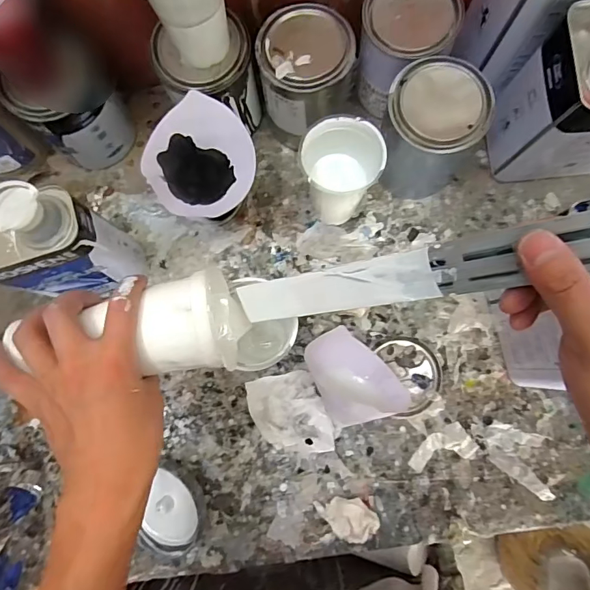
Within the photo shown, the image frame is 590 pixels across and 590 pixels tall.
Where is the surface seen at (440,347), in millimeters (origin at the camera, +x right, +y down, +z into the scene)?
(177, 64, 539)

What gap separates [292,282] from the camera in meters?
0.32

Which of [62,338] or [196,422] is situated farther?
[196,422]

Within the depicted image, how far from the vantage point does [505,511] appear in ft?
1.69

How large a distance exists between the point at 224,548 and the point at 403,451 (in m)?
0.24

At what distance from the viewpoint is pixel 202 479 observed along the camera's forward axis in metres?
0.52

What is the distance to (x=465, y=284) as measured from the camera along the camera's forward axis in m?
0.25

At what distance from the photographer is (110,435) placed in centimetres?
28.9

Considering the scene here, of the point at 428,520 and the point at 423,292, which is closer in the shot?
the point at 423,292

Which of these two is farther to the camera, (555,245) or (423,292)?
(423,292)

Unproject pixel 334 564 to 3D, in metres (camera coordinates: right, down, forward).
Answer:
(0.056, 0.380, 0.627)

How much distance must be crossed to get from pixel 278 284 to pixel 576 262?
7.46 inches

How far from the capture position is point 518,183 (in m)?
0.58

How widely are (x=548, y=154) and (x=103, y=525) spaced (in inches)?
22.13

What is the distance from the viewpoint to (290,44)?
1.545ft

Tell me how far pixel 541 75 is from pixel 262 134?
322 mm

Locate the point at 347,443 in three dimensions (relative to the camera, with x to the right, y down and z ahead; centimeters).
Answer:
(6.2, 17.5, 52.4)

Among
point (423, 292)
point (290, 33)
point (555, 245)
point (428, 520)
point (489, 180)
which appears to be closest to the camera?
point (555, 245)

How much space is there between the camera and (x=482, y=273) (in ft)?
0.79

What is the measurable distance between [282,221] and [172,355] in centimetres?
29.2

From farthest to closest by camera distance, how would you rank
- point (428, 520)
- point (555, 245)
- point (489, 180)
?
point (489, 180), point (428, 520), point (555, 245)

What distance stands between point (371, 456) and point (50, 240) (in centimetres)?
41.1

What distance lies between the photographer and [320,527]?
1.685 ft
